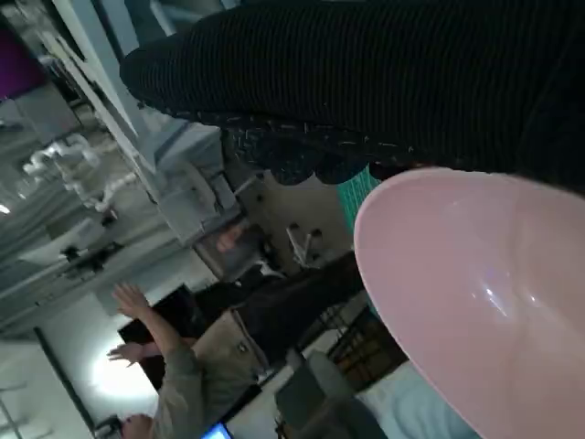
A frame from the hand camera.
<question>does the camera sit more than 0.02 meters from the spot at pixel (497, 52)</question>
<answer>Yes.</answer>
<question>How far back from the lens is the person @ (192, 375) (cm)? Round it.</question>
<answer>123 centimeters, roughly.</answer>
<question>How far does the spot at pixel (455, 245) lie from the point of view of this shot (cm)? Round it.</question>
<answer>It's about 18 centimeters away.</answer>
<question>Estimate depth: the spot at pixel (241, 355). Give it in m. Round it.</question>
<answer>About 1.30 meters.</answer>
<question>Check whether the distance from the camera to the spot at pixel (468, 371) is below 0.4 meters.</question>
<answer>Yes.</answer>
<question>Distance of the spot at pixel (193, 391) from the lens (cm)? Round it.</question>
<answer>120 centimeters, roughly.</answer>
